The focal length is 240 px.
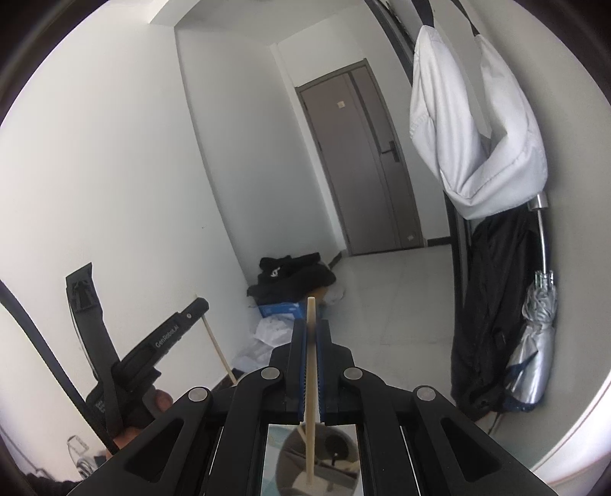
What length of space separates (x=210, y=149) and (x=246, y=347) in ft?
4.04

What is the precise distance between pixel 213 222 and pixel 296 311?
2.274 ft

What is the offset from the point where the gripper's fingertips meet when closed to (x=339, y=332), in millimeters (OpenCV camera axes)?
(165, 374, 1260)

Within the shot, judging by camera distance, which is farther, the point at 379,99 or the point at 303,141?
the point at 303,141

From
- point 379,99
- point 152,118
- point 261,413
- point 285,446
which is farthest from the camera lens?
point 379,99

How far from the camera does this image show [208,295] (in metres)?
1.14

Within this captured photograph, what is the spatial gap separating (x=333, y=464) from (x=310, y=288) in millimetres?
1214

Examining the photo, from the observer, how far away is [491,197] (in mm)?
217

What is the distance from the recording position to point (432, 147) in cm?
27.1

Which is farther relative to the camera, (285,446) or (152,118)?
(152,118)

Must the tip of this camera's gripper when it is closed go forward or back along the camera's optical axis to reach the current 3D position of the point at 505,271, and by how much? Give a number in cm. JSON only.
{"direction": "forward", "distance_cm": 12.4}

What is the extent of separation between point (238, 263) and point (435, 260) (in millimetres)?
1603

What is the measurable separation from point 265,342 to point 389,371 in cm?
69.0

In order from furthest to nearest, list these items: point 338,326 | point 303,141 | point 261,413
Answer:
point 303,141 → point 338,326 → point 261,413

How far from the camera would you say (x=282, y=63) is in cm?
193.0

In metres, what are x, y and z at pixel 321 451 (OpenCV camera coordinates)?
(0.011, 0.230, 0.224)

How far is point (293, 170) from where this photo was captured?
2001 mm

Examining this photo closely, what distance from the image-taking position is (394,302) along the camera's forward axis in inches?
59.06

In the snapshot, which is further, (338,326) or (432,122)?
(338,326)

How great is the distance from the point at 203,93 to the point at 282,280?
1.39 metres

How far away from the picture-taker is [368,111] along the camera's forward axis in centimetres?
188.6

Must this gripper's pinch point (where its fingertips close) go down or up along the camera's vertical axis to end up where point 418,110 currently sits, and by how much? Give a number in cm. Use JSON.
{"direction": "up", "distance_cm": 26.1}

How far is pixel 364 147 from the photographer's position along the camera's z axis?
208.4 centimetres

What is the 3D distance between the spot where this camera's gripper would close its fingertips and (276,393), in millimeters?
61

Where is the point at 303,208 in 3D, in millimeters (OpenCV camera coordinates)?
(-84, -506, 2080)

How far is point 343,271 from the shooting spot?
7.514ft

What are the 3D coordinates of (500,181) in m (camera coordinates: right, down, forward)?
(0.217, -0.096, 0.194)
